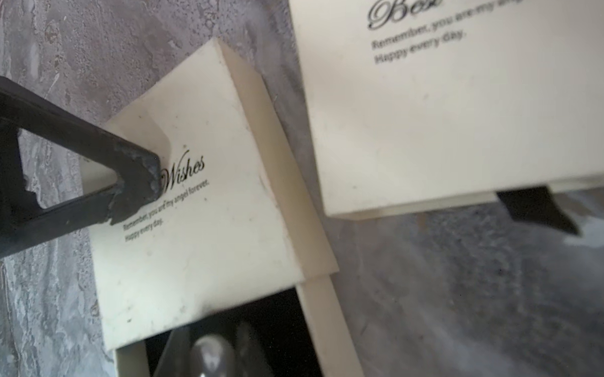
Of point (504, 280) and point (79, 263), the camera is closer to point (504, 280).
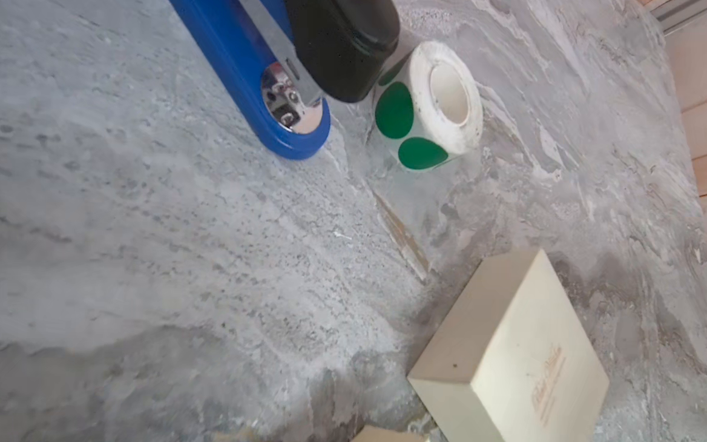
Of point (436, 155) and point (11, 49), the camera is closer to point (11, 49).
